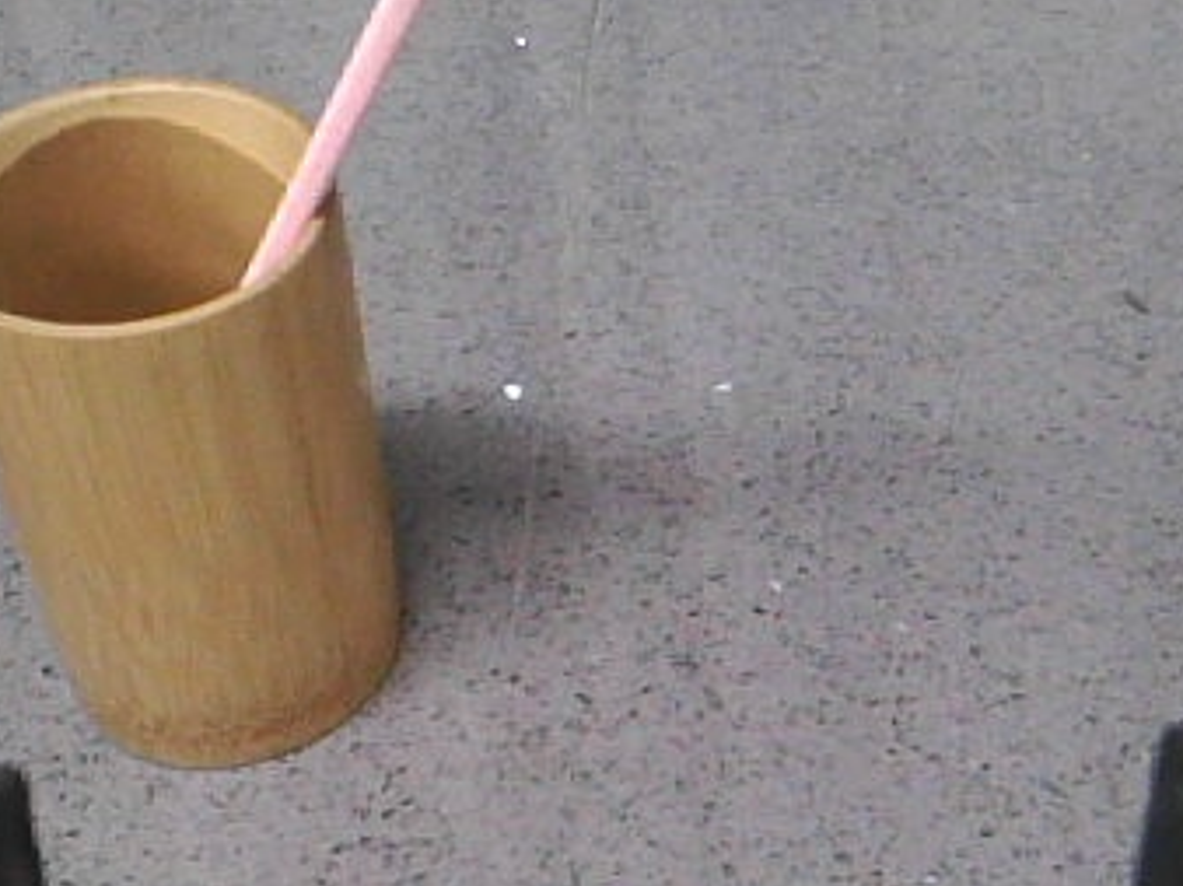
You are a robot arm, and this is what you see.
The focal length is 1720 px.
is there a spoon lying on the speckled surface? No, there's no spoon on the surface.
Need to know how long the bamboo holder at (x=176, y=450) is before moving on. In the real world, the longest dimension of the bamboo holder at (x=176, y=450) is about 147 millimetres.
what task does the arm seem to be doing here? Possibly putting a stick in a cup or taking it out
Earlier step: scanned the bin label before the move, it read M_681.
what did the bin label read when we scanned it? The bin label read M_681.
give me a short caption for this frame Bamboo cup with a pink stick on grey speckled surface
